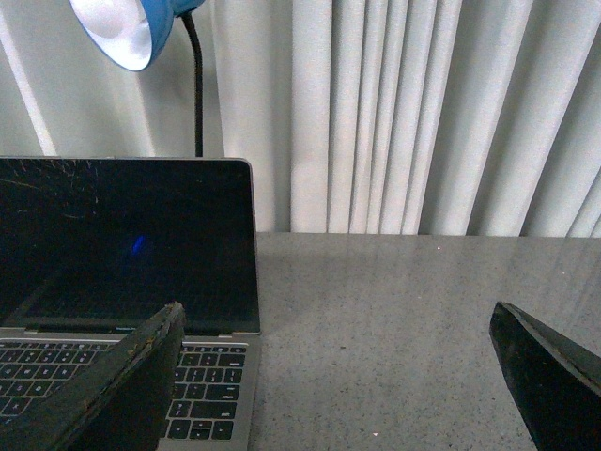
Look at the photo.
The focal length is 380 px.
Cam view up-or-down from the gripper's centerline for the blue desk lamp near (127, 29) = up
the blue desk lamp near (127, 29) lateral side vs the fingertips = left
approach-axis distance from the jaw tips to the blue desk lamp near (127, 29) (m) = 0.33
